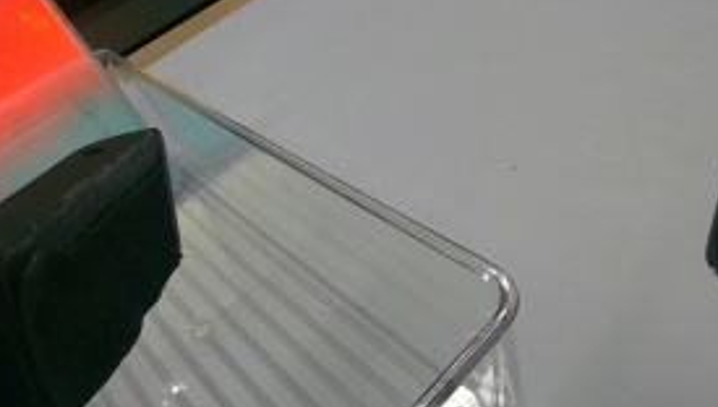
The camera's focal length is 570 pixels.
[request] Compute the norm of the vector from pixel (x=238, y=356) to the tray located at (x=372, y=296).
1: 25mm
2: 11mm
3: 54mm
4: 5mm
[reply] 3: 54mm
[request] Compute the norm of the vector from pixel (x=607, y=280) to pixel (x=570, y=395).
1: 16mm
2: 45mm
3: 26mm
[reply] 2: 45mm
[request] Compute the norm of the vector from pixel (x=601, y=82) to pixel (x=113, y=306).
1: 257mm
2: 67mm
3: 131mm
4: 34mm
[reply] 1: 257mm
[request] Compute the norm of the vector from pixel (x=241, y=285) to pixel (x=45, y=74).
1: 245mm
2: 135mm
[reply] 2: 135mm
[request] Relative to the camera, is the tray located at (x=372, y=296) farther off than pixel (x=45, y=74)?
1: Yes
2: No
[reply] 2: No
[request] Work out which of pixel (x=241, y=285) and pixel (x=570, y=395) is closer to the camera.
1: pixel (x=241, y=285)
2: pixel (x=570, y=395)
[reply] 2: pixel (x=570, y=395)
